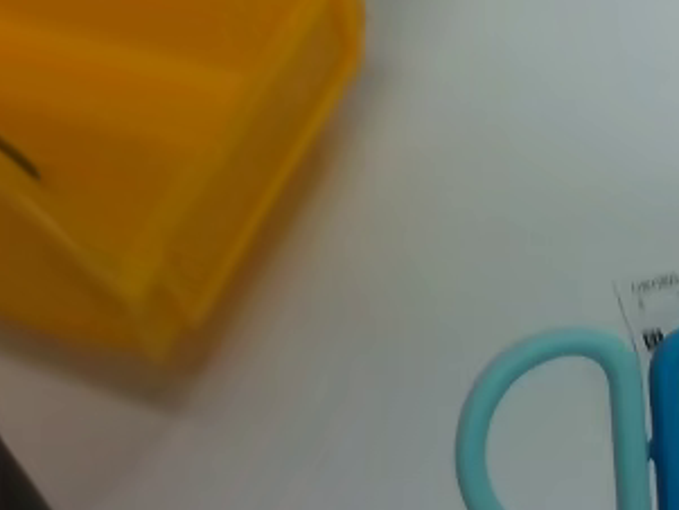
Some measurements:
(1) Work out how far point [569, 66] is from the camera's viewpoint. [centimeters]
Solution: Approximately 43.9 cm
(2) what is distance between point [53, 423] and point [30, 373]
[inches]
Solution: Approximately 0.8 in
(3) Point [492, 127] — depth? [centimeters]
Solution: Approximately 43.0 cm
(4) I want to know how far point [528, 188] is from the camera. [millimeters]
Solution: Approximately 412 mm
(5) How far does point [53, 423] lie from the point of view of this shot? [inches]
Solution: Approximately 15.5 in
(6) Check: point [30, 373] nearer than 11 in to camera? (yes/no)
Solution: No
